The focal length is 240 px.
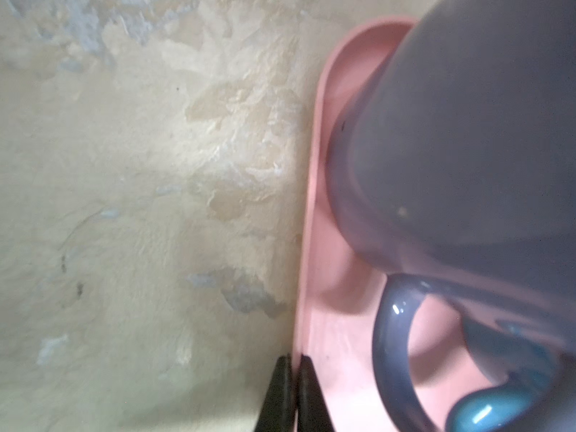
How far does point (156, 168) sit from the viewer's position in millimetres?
96

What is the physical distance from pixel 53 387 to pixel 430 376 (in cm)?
15.2

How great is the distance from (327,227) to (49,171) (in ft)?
0.35

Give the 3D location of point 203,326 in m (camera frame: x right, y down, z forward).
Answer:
(-0.034, 0.042, 0.101)

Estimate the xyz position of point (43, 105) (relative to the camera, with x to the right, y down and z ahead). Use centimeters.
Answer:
(-9.1, -3.9, 9.1)

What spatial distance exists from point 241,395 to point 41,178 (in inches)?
4.37

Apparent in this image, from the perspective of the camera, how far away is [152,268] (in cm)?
9.8

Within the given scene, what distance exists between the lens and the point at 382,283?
105 millimetres

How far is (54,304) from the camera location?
9.4 centimetres

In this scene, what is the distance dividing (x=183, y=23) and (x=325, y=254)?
10.5 cm

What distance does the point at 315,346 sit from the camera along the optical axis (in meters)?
0.10

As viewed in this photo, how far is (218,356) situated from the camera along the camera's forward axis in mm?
102

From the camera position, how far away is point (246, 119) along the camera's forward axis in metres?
0.10

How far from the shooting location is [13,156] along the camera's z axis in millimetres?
91

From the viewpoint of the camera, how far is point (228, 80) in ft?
0.32

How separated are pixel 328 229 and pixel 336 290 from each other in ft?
0.08

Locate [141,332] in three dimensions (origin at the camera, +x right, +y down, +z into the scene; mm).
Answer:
(-57, 43, 98)

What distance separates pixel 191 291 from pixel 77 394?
0.06 metres
